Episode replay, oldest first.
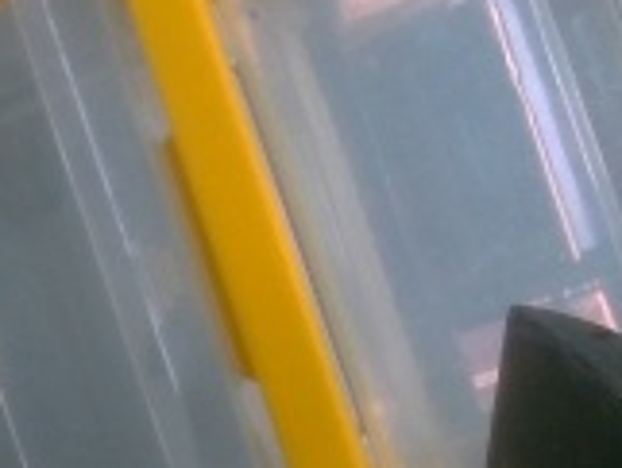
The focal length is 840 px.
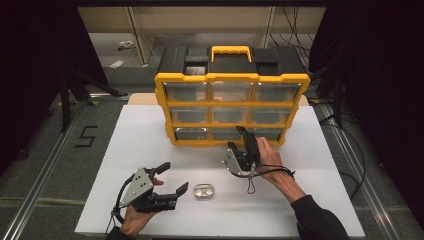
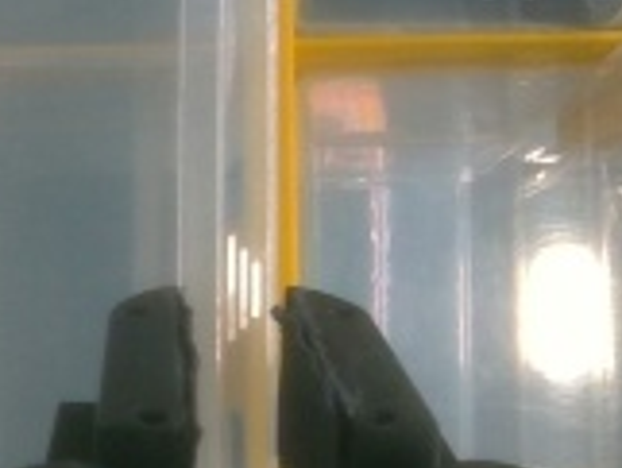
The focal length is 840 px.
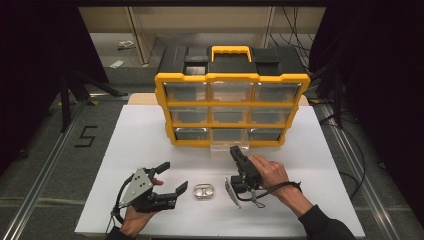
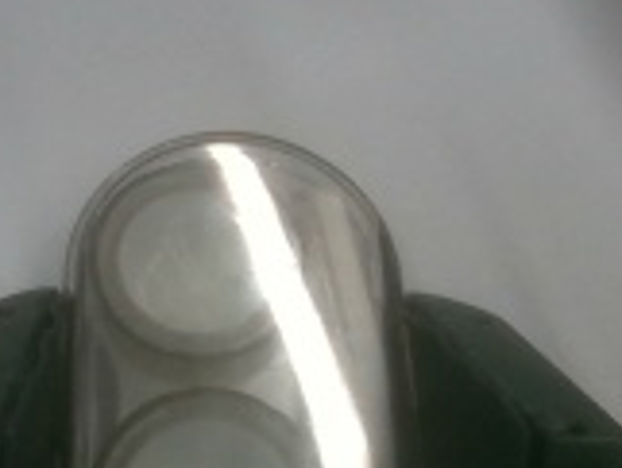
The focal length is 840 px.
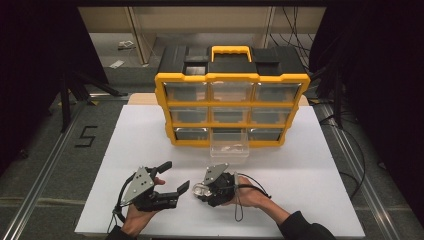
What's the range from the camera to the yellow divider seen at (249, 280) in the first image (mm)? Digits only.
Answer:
133
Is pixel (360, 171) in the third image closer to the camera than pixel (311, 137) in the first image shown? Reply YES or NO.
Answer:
NO
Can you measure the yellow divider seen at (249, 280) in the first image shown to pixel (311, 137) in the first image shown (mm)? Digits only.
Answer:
27
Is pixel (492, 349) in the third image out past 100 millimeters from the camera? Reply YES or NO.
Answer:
YES
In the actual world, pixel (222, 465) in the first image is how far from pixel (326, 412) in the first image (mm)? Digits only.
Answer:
19
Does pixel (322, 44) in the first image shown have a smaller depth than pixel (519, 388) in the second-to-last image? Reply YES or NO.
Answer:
NO
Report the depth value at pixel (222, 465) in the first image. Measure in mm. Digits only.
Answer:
131
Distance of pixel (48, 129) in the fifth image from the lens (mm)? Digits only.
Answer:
128
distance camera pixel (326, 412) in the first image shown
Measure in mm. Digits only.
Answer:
133
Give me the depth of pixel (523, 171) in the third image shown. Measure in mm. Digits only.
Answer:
209
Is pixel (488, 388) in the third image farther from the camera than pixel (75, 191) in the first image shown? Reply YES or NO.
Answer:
YES
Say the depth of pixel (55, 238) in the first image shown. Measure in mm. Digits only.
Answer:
146
